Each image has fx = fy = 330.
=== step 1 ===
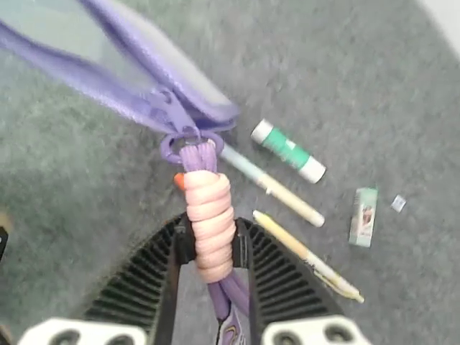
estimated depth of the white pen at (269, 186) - 0.333 metres
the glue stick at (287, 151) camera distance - 0.338 metres
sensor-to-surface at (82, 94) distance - 0.320 metres
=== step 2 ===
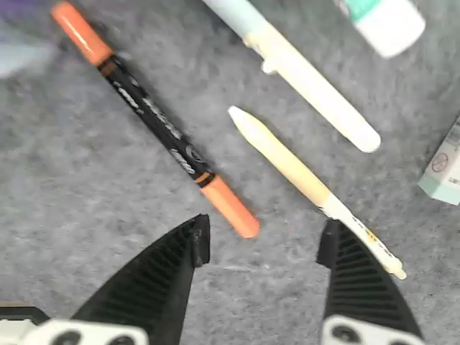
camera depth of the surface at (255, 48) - 0.153 metres
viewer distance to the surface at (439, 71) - 0.161 metres
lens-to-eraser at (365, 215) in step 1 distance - 0.336 metres
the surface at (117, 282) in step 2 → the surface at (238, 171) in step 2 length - 0.102 metres
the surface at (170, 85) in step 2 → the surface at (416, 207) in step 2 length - 0.156 metres
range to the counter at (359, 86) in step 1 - 0.370 metres
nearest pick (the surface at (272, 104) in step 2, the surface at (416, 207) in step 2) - the surface at (272, 104) in step 2
